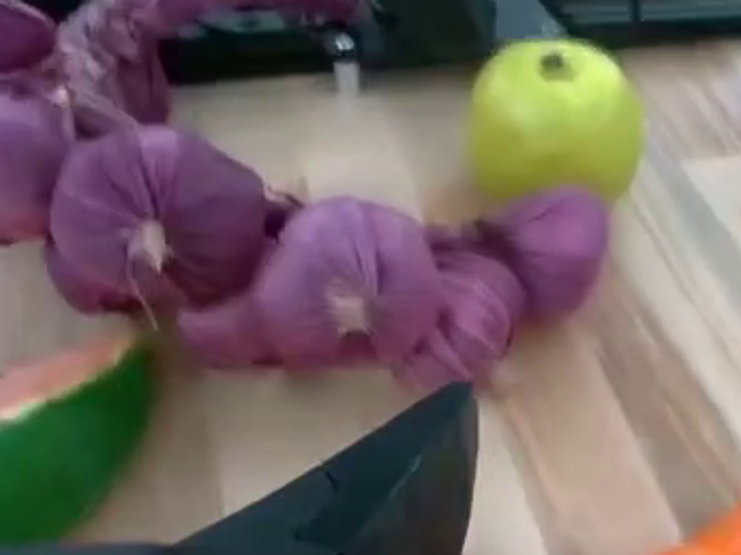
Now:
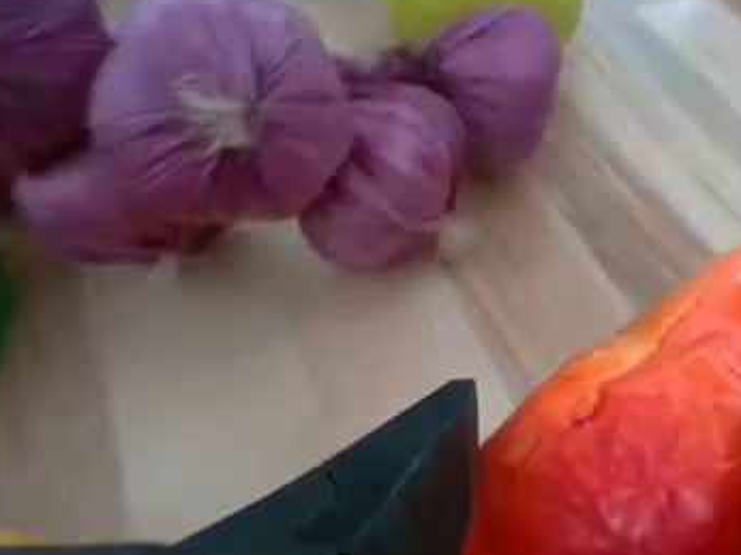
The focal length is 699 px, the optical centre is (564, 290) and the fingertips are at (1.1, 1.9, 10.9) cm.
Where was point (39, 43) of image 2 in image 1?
[227, 232]
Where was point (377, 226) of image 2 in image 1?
[445, 371]
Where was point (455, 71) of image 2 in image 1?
[520, 245]
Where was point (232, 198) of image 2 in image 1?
[345, 355]
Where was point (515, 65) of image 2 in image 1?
[570, 244]
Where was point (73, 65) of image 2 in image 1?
[243, 244]
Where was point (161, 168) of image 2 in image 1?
[299, 335]
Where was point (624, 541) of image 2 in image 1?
out of view
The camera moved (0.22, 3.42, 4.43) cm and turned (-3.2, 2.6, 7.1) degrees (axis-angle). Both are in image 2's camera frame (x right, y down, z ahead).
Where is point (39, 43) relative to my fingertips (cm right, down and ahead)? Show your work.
Same point in image 1: (227, 232)
Lens distortion: small
Corrected for the turn = (227, 232) rotated by (3.2, -2.6, -7.1) degrees = (178, 236)
Disparity in y = 236 - 43 = 193 px
Pixels from centre = 236 - 290 = -54 px
Depth = (focal length · move down - pixels from centre · move ahead) / disparity = (699 · 3.42 - (-54) · 4.43) / 193 = (2390.58 - (-239.22)) / 193 = 2629.8 / 193 = 13.6 cm
Right of the camera ≈ -10.4 cm
Down from the camera ≈ -4.9 cm
Offset = (right, down, depth) - fingertips = (-10.4, -4.9, 13.6) - (1.1, 1.9, 10.9) = (-11.5, -6.8, 2.7) cm
Between the fingers? no
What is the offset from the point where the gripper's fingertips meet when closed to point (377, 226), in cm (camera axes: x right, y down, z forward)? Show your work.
Same point in image 1: (445, 371)
Lens distortion: small
Corrected for the turn = (445, 371) rotated by (3.2, -2.6, -7.1) degrees = (421, 348)
Disparity in y = 348 - 226 = 122 px
Pixels from centre = 348 - 290 = 58 px
Depth = (focal length · move down - pixels from centre · move ahead) / disparity = (699 · 3.42 - 58 · 4.43) / 122 = (2390.58 - 256.94) / 122 = 2133.64 / 122 = 17.5 cm
Right of the camera = (x - centre x) · depth / focal length = (377 - 564) · 17.5 / 699 = -4.7 cm
Down from the camera = (y - centre y) · depth / focal length = (226 - 290) · 17.5 / 699 = -1.6 cm
Offset = (right, down, depth) - fingertips = (-4.7, -1.6, 17.5) - (1.1, 1.9, 10.9) = (-5.8, -3.5, 6.6) cm
Between the fingers? no
